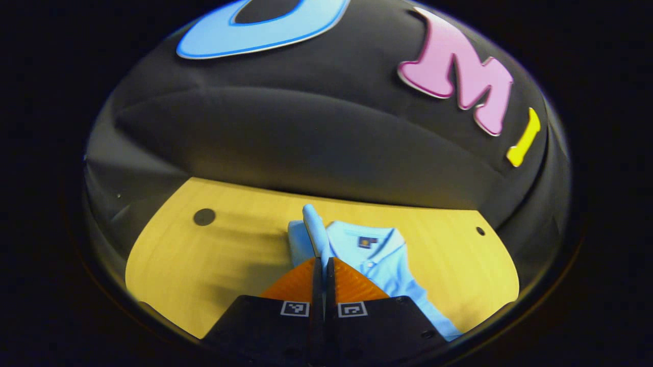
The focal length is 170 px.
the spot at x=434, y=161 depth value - 27.9cm
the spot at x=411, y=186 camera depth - 33.7cm
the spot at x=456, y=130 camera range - 22.2cm
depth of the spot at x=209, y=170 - 30.9cm
